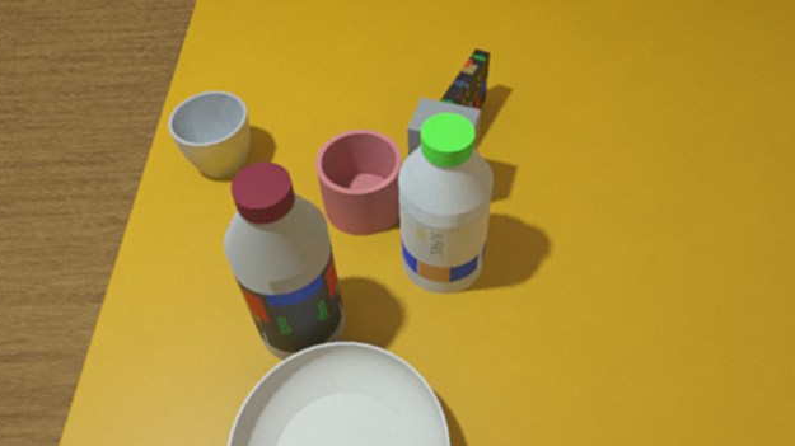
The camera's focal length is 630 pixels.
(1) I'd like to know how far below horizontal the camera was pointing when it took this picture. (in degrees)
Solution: 54
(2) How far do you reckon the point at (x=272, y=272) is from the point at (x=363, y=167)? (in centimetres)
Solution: 18
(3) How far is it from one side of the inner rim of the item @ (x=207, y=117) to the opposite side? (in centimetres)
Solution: 5
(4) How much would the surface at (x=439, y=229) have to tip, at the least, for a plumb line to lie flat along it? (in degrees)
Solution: 0
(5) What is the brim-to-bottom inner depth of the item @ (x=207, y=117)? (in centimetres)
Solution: 4
